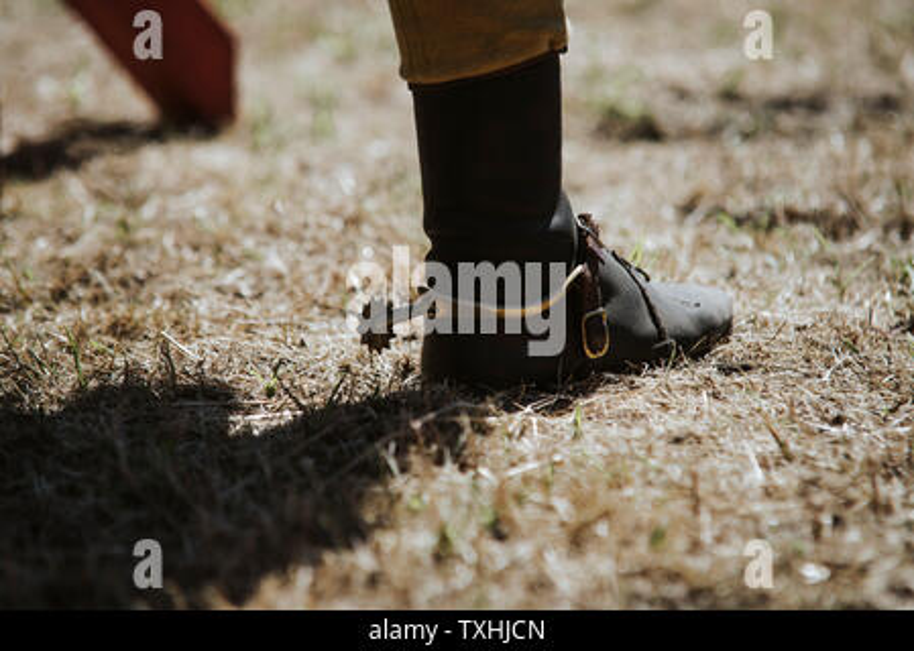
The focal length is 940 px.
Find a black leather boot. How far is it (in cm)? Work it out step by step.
Pixel: (534, 226)
Opposite edges: (432, 88), (619, 365)
Apparent size = √((619 − 432)² + (365 − 88)²) = 334 px
Physical size ≈ 31.0 cm
Distance from the camera = focal length × physical size / apparent size = 940 × 31.0 / 334 = 87.2 cm
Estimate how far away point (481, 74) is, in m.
0.81
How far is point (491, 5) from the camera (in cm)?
78.5
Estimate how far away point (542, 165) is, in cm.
86.1
